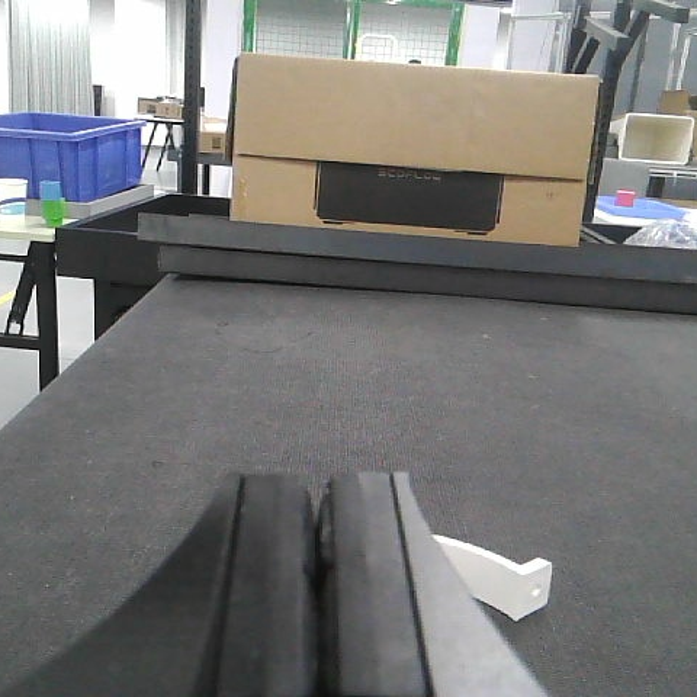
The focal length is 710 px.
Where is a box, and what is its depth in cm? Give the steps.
Location: (340, 151)
Edge pixels: (232, 136), (587, 161)
Span in pixels = sqrt((587 - 232)^2 + (161 - 136)^2) = 356 px
True span ≈ 48.5 cm
Distance from the camera = focal length * true span / span in pixels = 710 * 48.5 / 356 = 96.7 cm
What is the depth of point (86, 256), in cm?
118.0
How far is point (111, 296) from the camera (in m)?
1.203
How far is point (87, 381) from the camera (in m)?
0.617
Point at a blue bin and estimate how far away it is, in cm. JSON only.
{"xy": [92, 153], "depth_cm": 180.1}
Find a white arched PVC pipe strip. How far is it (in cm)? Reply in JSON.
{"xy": [514, 588], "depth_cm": 35.0}
